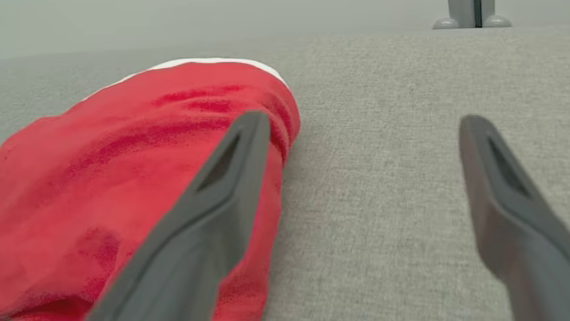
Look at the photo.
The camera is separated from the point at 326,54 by 38.5 centimetres.
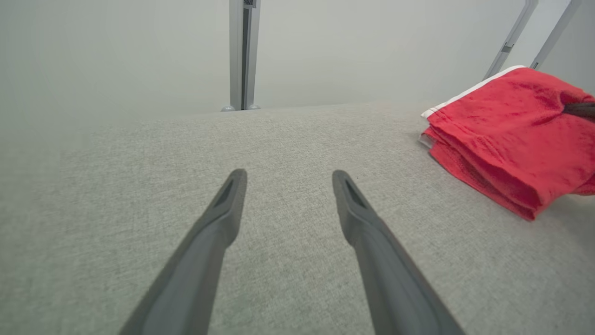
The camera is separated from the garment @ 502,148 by 21.2 centimetres.
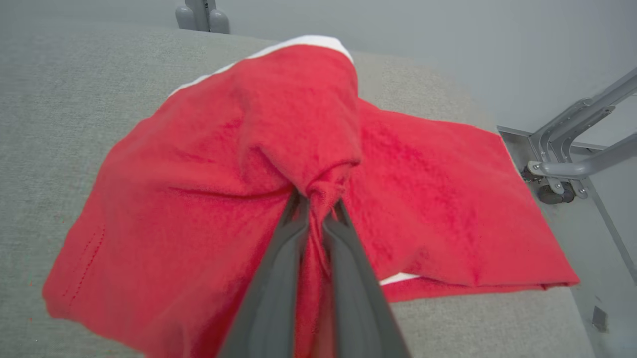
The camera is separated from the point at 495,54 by 57.5 centimetres.
